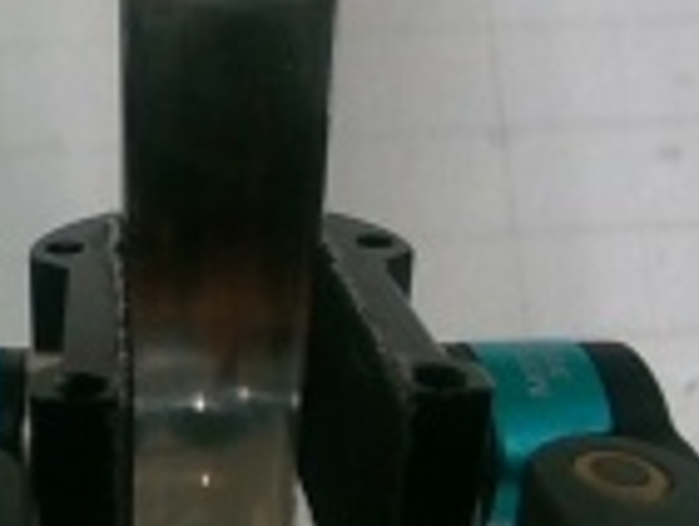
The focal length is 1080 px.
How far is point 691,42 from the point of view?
0.740 feet

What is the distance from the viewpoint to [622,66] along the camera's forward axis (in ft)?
0.72

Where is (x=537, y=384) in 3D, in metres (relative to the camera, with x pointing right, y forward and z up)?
(0.013, 0.086, -0.009)

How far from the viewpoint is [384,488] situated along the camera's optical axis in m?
0.08

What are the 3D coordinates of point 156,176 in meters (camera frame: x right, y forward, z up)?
(-0.014, 0.080, 0.007)

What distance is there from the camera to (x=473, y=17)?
8.41 inches

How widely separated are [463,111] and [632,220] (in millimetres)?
37

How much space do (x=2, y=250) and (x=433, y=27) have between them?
91 mm

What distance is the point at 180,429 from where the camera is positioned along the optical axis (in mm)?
87

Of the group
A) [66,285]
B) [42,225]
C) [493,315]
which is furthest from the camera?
[493,315]

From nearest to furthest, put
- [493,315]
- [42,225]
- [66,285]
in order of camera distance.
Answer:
[66,285], [42,225], [493,315]

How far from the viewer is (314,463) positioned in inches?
3.83

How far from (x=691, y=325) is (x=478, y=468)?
145 mm

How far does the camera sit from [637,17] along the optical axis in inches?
8.78

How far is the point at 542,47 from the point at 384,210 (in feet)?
0.15

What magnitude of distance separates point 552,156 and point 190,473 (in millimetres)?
140

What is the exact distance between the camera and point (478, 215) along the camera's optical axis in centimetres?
20.9

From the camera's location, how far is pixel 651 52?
22.3 cm

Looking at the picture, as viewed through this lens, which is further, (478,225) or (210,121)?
(478,225)

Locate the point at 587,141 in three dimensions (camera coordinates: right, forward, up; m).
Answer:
(0.043, 0.217, 0.023)

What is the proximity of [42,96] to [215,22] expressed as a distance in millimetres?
122

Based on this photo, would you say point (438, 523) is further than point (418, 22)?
No

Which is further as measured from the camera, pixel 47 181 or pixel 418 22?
pixel 418 22
